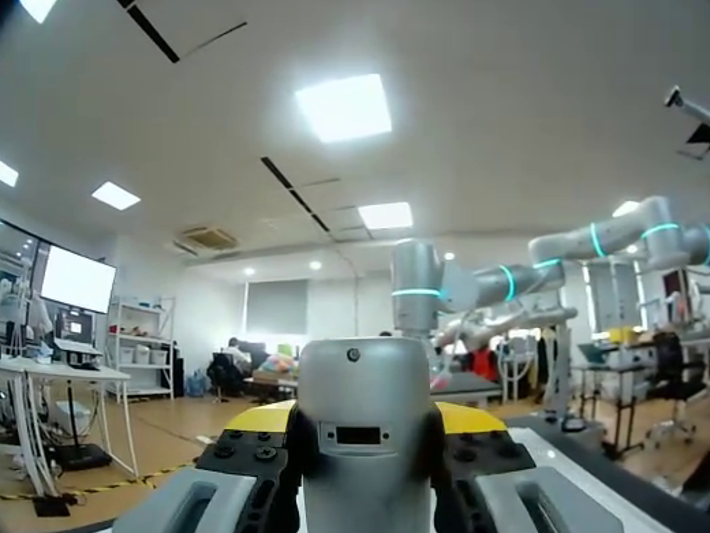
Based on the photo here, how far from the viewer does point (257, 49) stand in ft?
4.487

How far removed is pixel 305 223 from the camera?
382.8 cm

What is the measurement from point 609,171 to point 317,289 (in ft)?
16.303

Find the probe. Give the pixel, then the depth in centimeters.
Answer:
(365, 462), 7.3 centimeters

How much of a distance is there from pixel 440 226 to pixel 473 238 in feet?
1.858

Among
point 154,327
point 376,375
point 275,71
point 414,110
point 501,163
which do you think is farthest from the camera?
point 154,327

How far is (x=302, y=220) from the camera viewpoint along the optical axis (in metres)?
3.760

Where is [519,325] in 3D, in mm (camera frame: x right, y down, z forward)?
(1016, 361, 1557)

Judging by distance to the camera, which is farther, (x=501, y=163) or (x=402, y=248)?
(x=501, y=163)

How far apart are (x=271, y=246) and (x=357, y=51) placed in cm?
360.6

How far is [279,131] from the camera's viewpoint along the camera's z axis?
2.148 m

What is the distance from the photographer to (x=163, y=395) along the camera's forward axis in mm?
3730

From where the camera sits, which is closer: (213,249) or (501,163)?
(501,163)

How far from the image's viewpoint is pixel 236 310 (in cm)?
587.4

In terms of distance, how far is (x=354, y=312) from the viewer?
510.5 cm

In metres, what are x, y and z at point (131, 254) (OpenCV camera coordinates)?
(-3.732, -0.247, 3.767)

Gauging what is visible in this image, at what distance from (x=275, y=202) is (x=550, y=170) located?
3106 millimetres

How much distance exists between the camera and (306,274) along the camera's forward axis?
17.827ft
